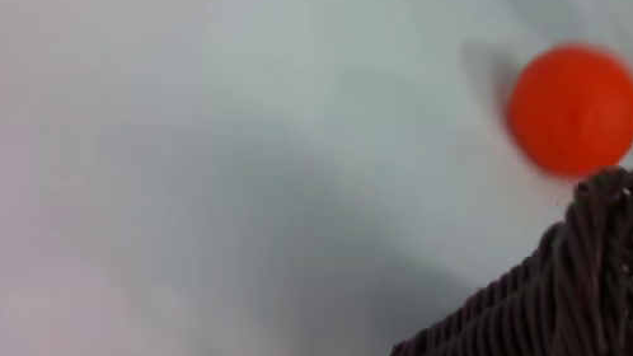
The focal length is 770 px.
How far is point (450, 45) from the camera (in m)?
0.50
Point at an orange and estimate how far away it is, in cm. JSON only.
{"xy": [575, 111], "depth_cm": 45.3}
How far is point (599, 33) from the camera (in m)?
0.65
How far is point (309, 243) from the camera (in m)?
0.33
